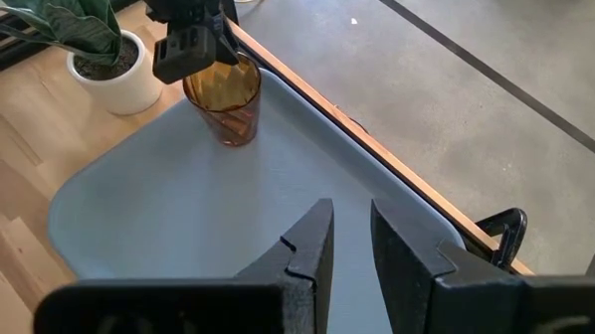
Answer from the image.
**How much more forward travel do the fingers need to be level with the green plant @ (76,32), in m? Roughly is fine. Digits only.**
0.26

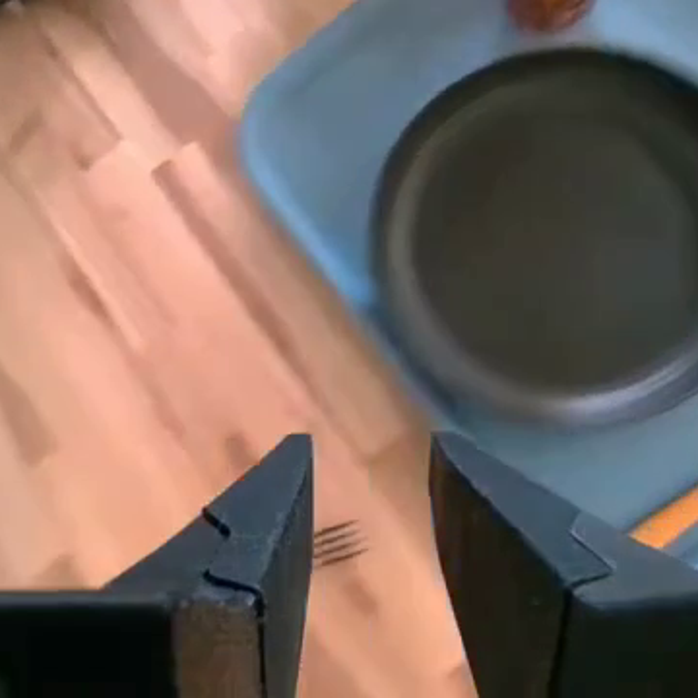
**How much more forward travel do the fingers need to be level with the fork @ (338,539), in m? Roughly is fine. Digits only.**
0.27

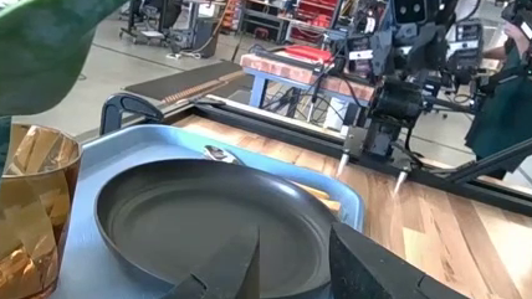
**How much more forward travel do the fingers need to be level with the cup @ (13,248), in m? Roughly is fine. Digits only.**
0.13

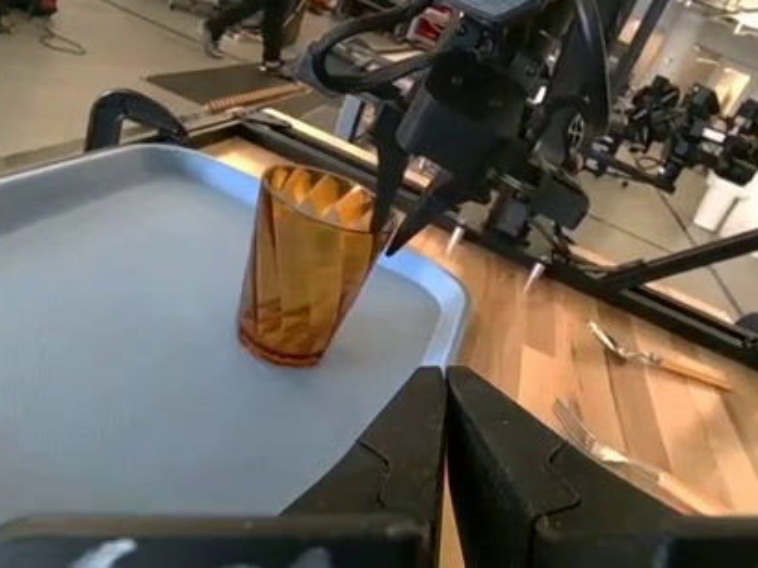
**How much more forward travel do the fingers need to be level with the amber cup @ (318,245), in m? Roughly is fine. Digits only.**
0.24

